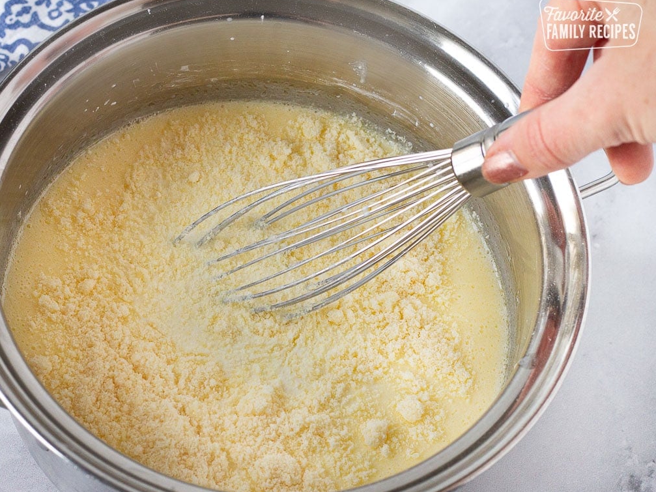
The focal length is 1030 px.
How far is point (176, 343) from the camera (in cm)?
40.3
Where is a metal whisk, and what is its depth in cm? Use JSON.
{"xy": [342, 224], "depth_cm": 40.7}
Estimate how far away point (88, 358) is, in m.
0.396
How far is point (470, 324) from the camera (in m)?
0.424
